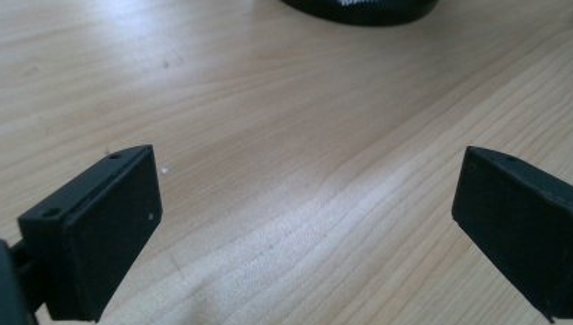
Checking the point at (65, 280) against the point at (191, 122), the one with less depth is the point at (65, 280).
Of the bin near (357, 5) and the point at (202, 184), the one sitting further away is the bin near (357, 5).
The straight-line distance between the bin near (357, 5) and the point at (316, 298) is twenty-three centimetres.
